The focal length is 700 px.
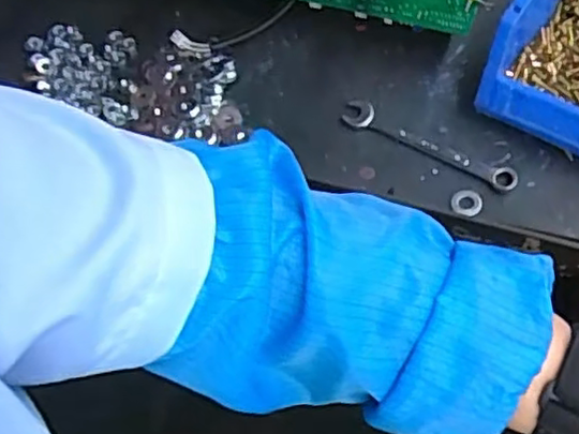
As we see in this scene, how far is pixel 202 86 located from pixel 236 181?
251 mm

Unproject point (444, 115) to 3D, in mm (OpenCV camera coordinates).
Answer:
(107, -71, 472)

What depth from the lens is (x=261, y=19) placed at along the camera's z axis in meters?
0.524

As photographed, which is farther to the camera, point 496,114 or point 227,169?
point 496,114

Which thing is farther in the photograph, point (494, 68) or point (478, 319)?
point (494, 68)

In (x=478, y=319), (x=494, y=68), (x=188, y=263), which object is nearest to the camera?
(x=188, y=263)

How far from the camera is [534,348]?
0.291 m

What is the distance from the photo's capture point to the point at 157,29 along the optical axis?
0.548 meters

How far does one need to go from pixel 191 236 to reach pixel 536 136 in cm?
27.1

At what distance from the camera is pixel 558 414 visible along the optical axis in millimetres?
299

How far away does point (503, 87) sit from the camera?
42.9cm

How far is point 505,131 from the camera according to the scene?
1.488ft

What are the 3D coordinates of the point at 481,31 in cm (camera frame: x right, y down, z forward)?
(14.1, -13.7, 49.3)

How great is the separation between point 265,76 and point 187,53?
62 mm

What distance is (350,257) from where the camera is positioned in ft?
0.992

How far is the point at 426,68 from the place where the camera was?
1.625ft

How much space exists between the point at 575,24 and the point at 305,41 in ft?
0.657

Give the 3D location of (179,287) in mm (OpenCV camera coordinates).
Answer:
(-38, 25, 270)

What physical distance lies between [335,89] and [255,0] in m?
0.088

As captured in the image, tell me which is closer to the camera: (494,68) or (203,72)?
(494,68)

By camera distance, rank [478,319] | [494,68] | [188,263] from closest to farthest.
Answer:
[188,263] < [478,319] < [494,68]

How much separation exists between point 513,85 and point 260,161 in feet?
0.697

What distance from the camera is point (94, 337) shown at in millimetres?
258
